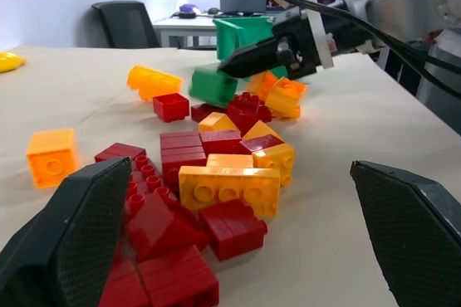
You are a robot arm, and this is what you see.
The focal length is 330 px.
<question>Measure the width of the green block at (214, 88) from the image. I need it in cm. Reply in plain English.</question>
<answer>Probably around 3.8 centimeters.</answer>
<question>I need the length of the green block at (214, 88). I need it in cm. Reply in plain English.</question>
<answer>5.7 centimeters end to end.</answer>
<question>Not the pixel distance, the real one: how far is the green block at (214, 88) from the orange brick at (51, 153), in cm? Reply in plain English.</question>
<answer>They're about 19.6 centimeters apart.</answer>
